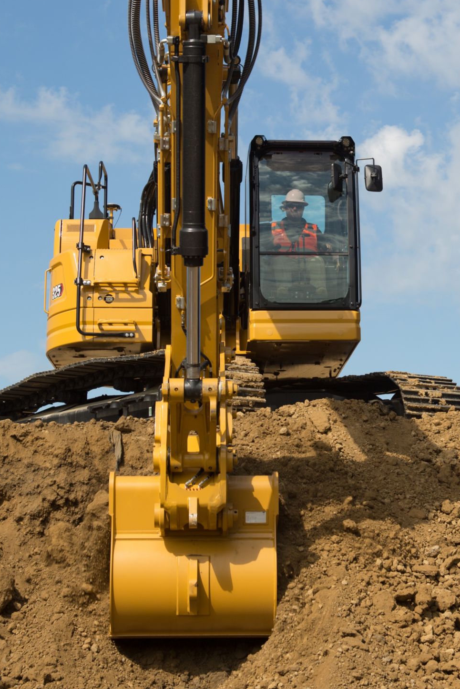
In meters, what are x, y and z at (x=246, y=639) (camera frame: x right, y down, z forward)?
(0.12, 2.07, 8.06)

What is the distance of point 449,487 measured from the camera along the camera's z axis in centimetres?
958

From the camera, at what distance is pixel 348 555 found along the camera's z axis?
8263mm

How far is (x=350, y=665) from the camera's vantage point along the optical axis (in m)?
7.28

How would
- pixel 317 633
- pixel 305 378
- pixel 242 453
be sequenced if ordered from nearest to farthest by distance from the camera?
pixel 317 633, pixel 242 453, pixel 305 378

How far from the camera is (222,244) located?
7.85 m

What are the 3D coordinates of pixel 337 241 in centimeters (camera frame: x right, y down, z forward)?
(99, -95, 1029)

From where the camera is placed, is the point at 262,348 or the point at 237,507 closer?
the point at 237,507

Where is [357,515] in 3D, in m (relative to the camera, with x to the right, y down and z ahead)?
(1.00, 1.33, 8.82)

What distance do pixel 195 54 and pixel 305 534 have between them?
144 inches

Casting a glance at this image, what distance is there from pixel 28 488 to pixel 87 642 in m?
1.64

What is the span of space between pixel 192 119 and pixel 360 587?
3451 mm

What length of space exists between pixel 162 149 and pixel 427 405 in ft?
15.6

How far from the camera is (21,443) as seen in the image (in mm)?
9672

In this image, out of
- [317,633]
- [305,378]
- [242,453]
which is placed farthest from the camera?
[305,378]

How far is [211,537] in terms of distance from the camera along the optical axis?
7.94 meters

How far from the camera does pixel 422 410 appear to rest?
11.2 m

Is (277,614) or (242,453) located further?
(242,453)

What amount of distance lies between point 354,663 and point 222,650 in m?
1.16

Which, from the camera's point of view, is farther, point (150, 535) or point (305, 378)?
point (305, 378)

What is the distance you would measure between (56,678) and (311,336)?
150 inches

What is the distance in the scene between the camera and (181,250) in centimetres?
730

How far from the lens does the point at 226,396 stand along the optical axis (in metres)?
7.36
